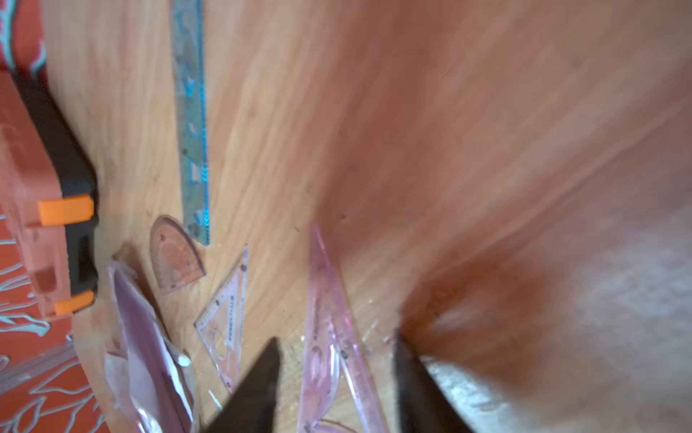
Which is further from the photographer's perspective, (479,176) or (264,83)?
(264,83)

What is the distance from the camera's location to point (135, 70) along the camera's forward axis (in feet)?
0.57

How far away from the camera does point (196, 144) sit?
5.89 inches

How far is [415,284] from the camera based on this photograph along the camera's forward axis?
8.9cm

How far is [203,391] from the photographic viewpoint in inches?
8.80

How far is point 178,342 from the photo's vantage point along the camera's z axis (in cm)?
23.3

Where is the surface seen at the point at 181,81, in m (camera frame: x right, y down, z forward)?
(-0.094, -0.072, 0.145)

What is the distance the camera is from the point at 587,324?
65mm

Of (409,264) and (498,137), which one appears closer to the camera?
(498,137)

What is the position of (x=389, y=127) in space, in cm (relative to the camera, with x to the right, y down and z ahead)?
(1.8, -2.7, 8.3)

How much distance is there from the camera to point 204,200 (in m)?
0.16

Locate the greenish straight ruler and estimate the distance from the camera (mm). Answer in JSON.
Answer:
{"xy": [193, 124], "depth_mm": 147}

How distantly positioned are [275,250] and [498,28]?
0.12m

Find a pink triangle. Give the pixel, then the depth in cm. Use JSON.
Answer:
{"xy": [329, 337], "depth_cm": 11.9}

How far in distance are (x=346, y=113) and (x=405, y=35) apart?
0.095 feet

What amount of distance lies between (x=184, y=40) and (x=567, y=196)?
0.605 feet

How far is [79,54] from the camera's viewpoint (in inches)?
9.01

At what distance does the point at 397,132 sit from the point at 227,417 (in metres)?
0.09

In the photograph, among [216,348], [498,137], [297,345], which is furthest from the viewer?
[216,348]
